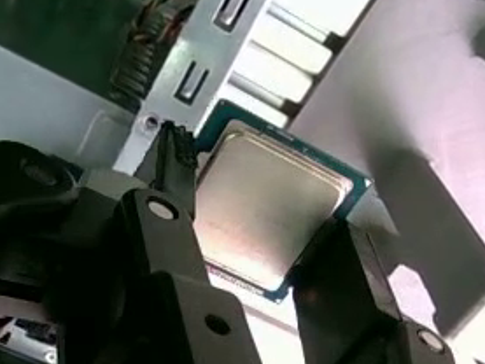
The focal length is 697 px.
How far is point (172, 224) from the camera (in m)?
0.111
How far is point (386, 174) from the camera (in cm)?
37.7
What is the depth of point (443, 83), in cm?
35.2
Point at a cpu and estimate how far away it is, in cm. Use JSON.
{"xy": [274, 189], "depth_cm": 14.8}
